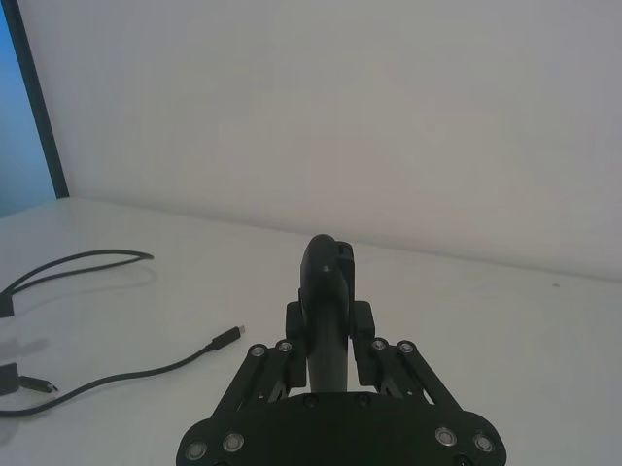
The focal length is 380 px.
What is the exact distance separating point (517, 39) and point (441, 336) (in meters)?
0.385

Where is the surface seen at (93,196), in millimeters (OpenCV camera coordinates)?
(-489, -81, 846)

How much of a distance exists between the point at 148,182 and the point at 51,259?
0.868ft

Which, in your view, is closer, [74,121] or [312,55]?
[312,55]

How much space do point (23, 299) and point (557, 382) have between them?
610 millimetres

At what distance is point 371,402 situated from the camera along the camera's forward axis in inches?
4.46

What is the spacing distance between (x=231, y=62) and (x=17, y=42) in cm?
45.5

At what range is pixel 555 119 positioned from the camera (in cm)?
50.6

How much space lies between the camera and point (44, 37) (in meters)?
0.707

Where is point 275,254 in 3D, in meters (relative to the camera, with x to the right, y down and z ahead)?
(-0.058, 0.034, 0.596)

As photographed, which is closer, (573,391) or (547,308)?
(573,391)

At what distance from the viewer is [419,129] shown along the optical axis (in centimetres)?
56.6

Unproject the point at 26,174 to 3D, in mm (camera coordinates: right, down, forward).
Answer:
(-639, -131, 844)

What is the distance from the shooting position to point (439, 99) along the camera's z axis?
54.0cm

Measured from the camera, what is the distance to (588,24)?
0.454 meters

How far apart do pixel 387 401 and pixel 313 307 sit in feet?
0.165

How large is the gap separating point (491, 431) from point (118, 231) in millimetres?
680

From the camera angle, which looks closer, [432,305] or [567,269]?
[432,305]

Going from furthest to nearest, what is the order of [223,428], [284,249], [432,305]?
[284,249]
[432,305]
[223,428]

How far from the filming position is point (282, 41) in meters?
0.574

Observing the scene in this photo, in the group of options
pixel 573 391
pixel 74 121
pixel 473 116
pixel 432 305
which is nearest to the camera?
pixel 573 391

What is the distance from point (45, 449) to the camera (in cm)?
29.0

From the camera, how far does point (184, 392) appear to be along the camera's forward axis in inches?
13.58
